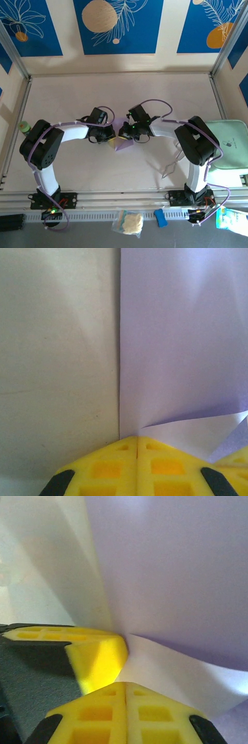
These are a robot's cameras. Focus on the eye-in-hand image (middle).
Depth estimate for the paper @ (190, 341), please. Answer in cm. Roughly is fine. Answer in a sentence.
The estimated depth of the paper @ (190, 341) from the camera is 9 cm.
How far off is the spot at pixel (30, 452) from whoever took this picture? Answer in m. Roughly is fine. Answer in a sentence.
In this image, the depth of the spot at pixel (30, 452) is roughly 0.07 m.
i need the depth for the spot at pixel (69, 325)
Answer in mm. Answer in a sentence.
Along the camera's viewing axis, the spot at pixel (69, 325) is 64 mm out.
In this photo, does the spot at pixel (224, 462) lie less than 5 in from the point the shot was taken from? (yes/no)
Yes
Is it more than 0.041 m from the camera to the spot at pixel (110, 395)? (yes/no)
Yes
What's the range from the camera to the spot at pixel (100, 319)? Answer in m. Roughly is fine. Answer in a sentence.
The estimated depth of the spot at pixel (100, 319) from the camera is 0.07 m.
